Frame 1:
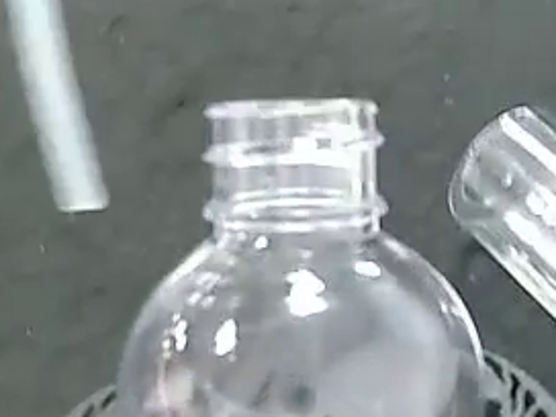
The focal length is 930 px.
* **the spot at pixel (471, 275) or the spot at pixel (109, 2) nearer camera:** spot at pixel (471, 275)
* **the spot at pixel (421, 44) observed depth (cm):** 34.8
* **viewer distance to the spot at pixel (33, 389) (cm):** 26.2
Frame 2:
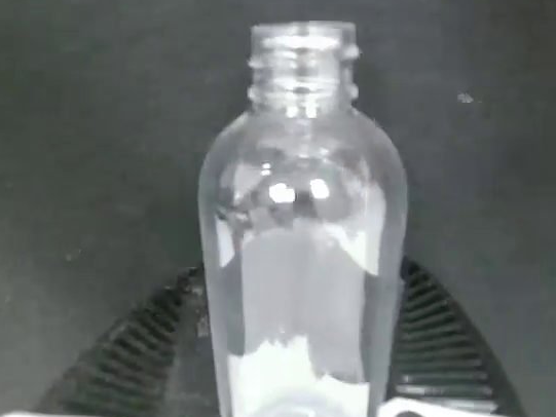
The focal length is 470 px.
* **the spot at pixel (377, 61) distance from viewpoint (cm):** 10.6
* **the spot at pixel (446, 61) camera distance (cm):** 10.6
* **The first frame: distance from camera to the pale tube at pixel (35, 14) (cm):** 39.5
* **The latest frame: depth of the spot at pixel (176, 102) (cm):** 11.2
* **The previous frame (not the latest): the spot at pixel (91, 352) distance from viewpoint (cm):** 26.7
